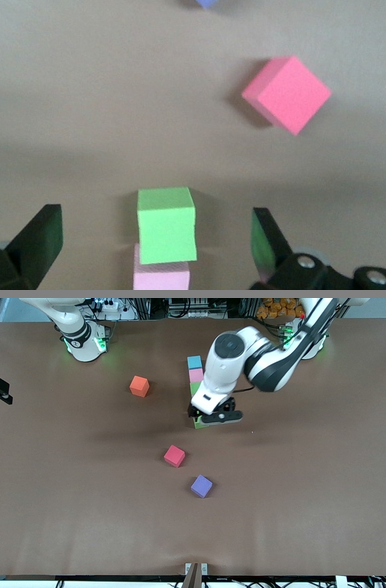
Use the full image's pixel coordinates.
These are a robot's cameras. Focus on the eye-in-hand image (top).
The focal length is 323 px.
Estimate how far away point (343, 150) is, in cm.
41.0
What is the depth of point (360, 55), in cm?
40.0
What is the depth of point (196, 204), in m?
0.397
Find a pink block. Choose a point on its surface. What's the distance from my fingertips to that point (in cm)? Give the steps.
Where the fingertips would meet: pixel (157, 223), depth: about 16.4 cm
Pink block: pixel (161, 281), depth: about 33.7 cm
Ahead = object depth - fingertip depth = 33.7 - 16.4 = 17.3 cm
Right of the fingertips: about -0.7 cm
Down from the fingertips: about 12.8 cm
Total distance = sqrt(ahead^2 + right^2 + down^2) = sqrt(17.3^2 + (-0.7)^2 + 12.8^2) = 21.5 cm
